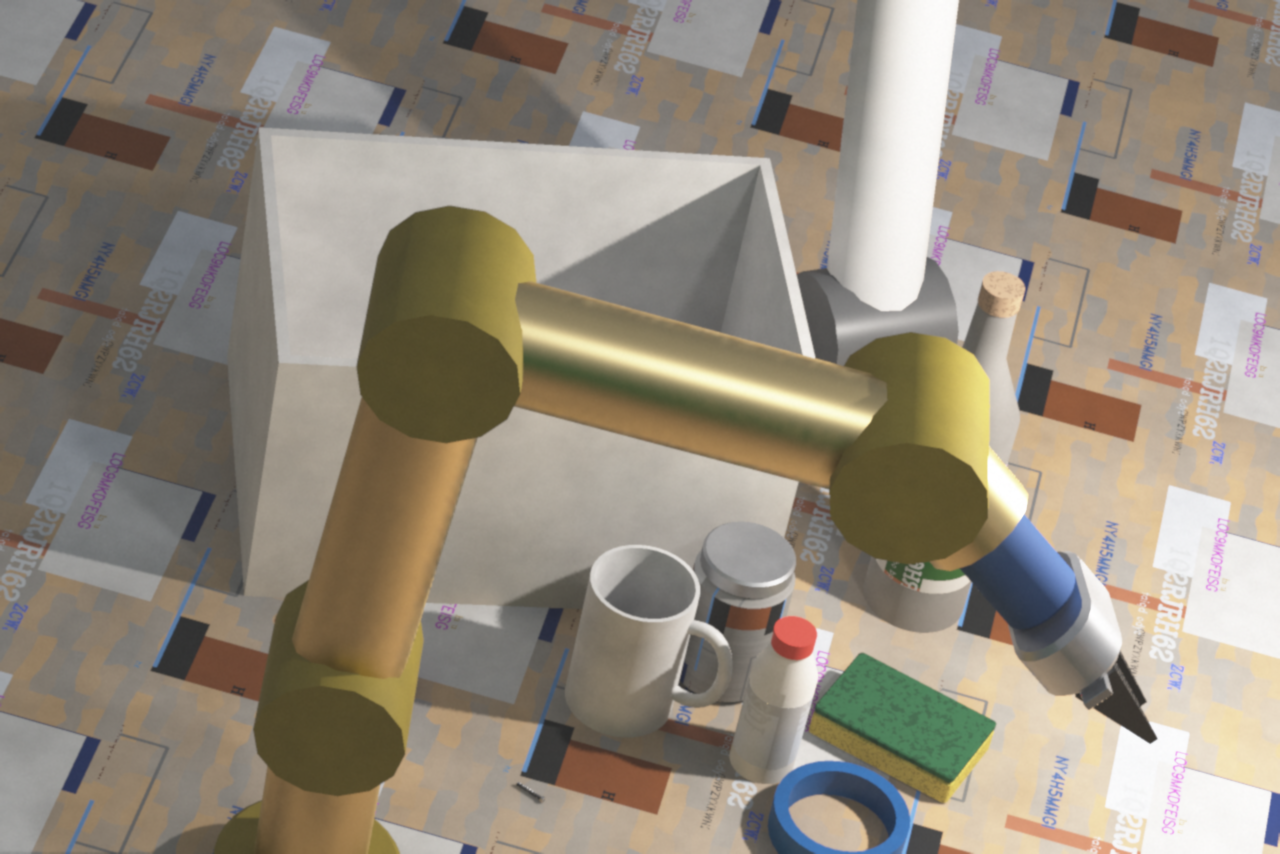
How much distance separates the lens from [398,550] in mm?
2577

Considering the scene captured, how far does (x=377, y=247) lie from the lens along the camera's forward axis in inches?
124.51

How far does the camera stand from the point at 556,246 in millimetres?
3182

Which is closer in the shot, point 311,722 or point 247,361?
point 311,722

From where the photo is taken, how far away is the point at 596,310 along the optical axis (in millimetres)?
2506

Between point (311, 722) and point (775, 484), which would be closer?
point (311, 722)

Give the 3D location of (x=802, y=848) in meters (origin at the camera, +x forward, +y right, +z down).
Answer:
(2.911, 0.111, 0.288)

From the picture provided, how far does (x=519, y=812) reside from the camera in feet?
9.586

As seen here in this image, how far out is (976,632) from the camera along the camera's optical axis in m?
3.137

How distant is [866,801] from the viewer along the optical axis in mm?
2979

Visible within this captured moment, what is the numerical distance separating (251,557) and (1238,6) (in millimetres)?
1236

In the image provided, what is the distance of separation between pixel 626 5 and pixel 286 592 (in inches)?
32.35

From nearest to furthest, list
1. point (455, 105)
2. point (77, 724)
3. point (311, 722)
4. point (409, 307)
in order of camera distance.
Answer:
point (409, 307), point (311, 722), point (77, 724), point (455, 105)

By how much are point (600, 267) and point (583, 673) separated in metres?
0.369

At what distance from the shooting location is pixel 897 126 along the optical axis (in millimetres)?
3105

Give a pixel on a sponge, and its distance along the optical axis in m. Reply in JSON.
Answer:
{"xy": [902, 727], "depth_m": 3.009}

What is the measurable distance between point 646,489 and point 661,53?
2.308 ft

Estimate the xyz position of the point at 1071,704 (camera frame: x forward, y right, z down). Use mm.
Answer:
(3096, 313, 201)
